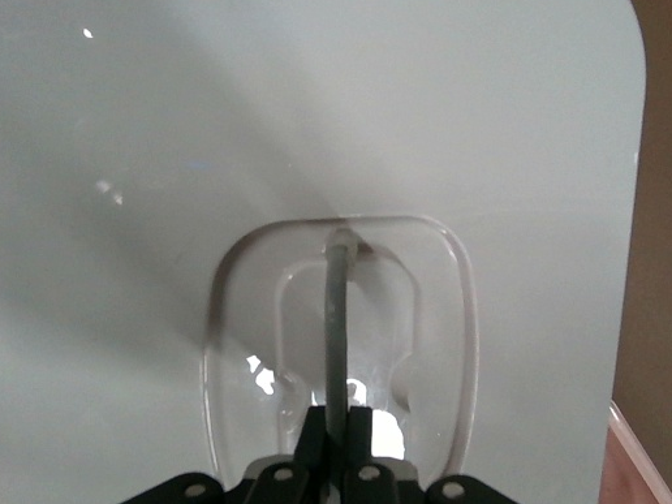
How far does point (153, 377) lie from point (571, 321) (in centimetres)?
16.8

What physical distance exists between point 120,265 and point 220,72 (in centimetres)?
7.4

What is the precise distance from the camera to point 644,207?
0.462 meters

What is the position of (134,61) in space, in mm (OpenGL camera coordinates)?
(-64, 60, -165)

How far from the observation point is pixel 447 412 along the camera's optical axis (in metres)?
0.208

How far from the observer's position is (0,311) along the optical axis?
0.176 metres

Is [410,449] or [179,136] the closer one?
[179,136]

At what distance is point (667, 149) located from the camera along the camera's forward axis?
443 mm

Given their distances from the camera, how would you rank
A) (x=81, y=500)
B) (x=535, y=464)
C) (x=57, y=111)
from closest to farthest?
(x=57, y=111), (x=81, y=500), (x=535, y=464)

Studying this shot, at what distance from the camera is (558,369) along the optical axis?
0.210 metres

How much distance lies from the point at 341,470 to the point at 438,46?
0.464 feet

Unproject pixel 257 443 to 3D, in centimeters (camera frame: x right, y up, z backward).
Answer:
(-3.1, -7.6, -20.0)

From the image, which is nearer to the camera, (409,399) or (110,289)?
(110,289)

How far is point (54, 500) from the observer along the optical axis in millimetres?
190

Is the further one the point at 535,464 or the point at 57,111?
the point at 535,464

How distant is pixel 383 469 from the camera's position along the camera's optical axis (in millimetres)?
119

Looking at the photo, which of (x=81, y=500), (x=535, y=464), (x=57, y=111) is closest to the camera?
(x=57, y=111)

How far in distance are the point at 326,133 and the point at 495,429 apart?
0.470 feet

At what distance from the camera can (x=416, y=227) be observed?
193 mm

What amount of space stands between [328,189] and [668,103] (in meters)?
0.404

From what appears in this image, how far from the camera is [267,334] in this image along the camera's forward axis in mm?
194

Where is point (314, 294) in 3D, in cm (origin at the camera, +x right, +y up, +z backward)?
(-0.8, -1.6, -19.3)

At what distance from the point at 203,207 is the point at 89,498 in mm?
118
